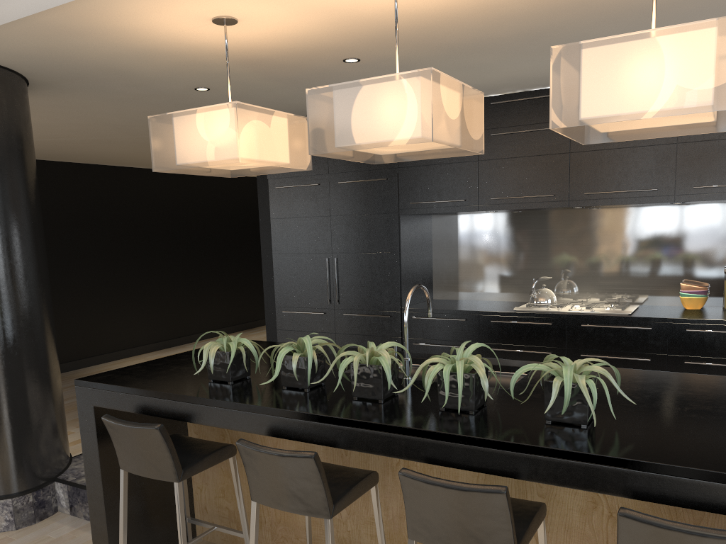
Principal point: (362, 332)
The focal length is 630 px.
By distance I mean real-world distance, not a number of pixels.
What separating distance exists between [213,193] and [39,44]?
7.34 m

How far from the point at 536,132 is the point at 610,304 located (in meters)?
1.52

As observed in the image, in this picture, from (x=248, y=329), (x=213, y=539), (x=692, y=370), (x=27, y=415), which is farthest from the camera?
(x=248, y=329)

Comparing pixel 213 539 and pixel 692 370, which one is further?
pixel 692 370

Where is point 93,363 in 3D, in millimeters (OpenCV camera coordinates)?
(-3714, 439, 8639)

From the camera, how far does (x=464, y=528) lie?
2005mm

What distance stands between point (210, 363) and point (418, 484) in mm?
1159

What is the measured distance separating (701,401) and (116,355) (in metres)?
8.18

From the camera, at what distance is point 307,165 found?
123 inches

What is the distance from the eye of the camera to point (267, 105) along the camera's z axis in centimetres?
497

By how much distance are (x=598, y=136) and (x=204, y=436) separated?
2.47 metres

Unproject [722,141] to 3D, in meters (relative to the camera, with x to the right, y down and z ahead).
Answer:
(2.40, -1.27, 4.17)

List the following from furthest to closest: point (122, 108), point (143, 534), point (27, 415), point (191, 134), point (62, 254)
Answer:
point (62, 254) → point (122, 108) → point (27, 415) → point (143, 534) → point (191, 134)

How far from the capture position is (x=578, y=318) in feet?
15.8

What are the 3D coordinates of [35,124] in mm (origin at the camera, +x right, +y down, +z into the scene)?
(-2852, -1807, 5444)

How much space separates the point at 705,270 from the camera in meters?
4.94

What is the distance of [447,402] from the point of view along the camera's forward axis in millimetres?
2315

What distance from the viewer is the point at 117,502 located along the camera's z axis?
3.14 metres

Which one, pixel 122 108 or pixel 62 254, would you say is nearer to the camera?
pixel 122 108

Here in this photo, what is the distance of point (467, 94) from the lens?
2.50m

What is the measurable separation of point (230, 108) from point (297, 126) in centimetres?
44

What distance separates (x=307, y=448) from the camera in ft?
10.2

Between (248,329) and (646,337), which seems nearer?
(646,337)
